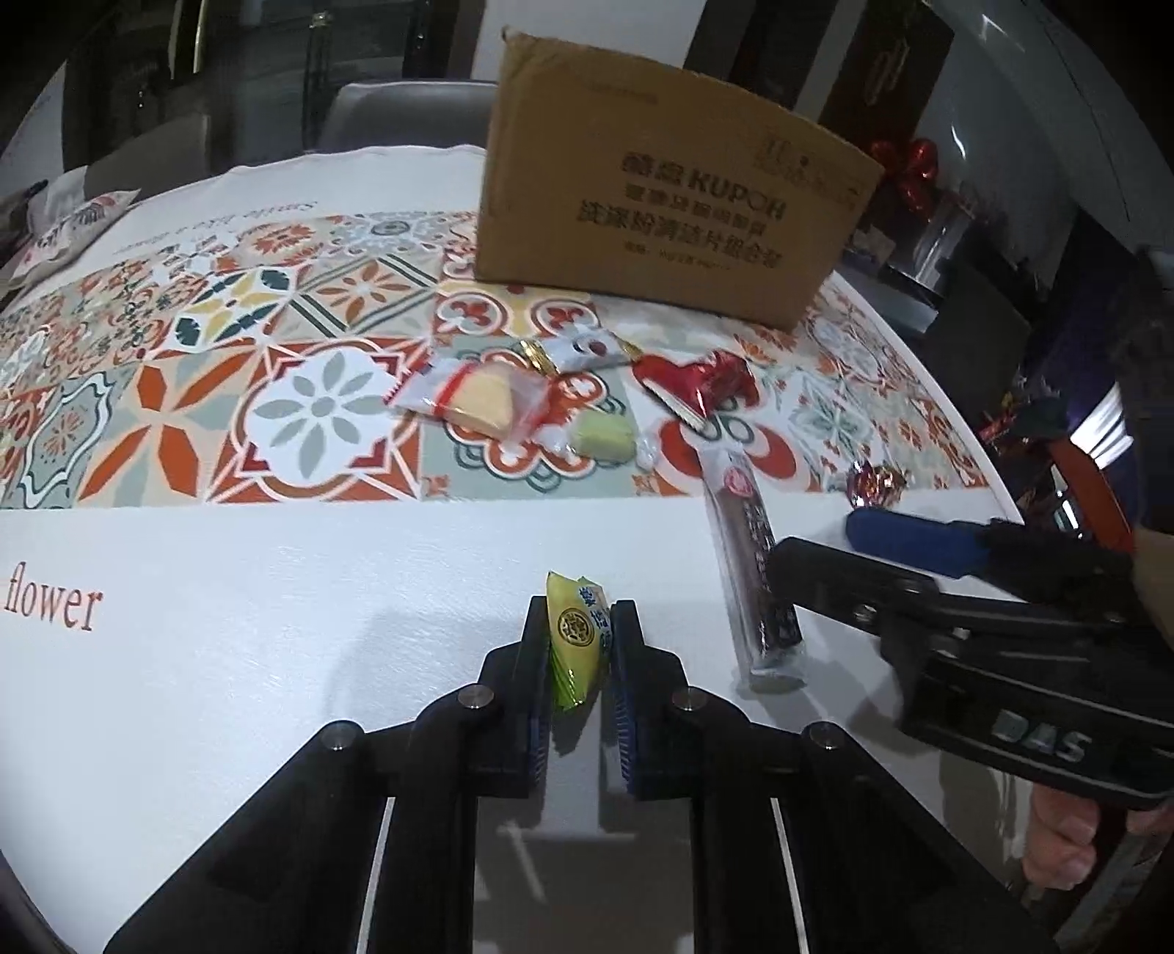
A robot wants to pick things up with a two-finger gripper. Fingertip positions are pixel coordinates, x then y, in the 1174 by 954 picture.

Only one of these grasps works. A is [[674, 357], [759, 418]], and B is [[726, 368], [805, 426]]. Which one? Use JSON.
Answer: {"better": "A", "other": "slips"}

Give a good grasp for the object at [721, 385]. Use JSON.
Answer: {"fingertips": [[647, 351], [751, 436]]}

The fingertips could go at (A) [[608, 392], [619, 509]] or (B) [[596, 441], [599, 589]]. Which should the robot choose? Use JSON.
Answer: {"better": "A", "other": "finger_hits_object"}

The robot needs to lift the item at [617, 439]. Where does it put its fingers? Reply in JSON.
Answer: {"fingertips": [[596, 506], [602, 391]]}

